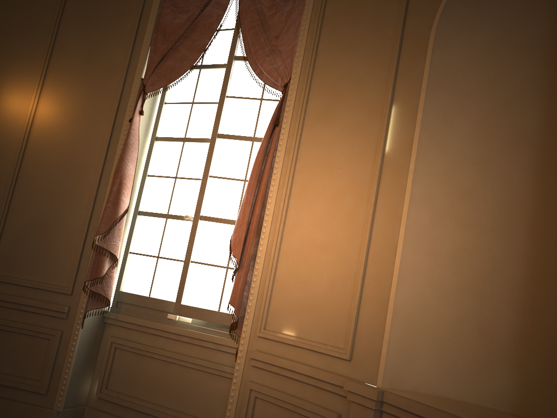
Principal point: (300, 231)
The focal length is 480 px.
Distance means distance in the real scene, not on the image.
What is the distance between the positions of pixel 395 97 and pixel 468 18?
0.55 meters

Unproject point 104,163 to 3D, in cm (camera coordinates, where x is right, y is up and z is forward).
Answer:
(-149, 51, 367)

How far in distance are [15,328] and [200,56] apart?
95.5 inches

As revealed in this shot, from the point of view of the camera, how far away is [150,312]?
357 centimetres

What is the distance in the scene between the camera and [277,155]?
3.13 metres

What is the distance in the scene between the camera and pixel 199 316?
3306 millimetres

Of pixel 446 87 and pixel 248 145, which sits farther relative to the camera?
pixel 248 145

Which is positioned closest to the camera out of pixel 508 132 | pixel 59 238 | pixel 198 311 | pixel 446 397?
pixel 446 397

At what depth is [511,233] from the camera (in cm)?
234

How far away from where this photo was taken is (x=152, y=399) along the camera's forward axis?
3429 mm

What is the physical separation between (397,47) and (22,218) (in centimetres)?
297

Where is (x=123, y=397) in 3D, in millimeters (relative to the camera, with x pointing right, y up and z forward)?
(-1290, -1204, 3505)

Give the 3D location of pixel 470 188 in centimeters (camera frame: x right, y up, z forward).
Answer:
(86, 22, 245)

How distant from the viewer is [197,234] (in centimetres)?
344

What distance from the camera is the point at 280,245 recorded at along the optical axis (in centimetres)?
295

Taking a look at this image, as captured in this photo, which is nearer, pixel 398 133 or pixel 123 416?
pixel 398 133

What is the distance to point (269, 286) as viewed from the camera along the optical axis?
9.54ft

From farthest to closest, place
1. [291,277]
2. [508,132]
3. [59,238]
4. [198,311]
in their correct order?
1. [59,238]
2. [198,311]
3. [291,277]
4. [508,132]

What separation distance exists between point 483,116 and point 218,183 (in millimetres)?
1842

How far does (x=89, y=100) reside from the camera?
3783 millimetres

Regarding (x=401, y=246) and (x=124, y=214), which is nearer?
(x=401, y=246)

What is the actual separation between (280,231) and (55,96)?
226 centimetres

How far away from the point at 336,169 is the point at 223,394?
1673mm
